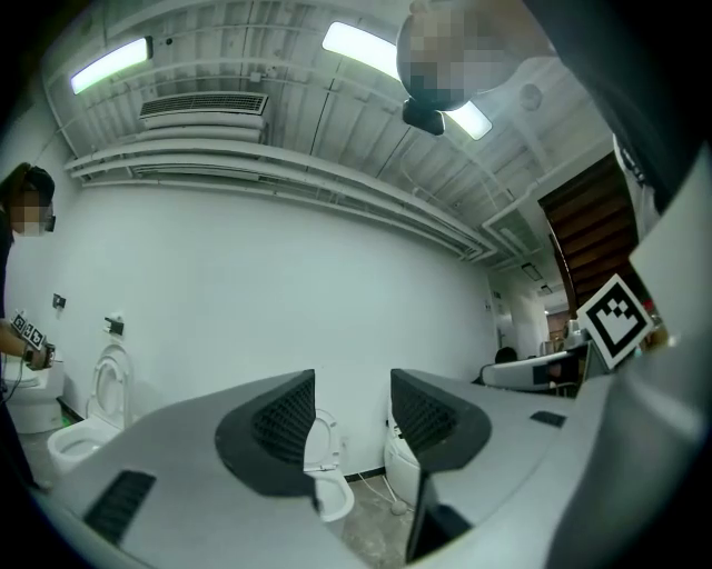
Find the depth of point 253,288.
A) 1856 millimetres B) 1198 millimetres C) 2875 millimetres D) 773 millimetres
B) 1198 millimetres
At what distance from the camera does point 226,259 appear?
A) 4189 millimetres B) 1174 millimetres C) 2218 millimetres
B) 1174 millimetres
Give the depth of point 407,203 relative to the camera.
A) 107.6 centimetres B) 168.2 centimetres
B) 168.2 centimetres
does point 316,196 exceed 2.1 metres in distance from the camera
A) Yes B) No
B) No
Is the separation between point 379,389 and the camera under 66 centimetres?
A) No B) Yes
A) No
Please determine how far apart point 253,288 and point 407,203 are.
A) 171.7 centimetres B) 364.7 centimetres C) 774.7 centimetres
A) 171.7 centimetres
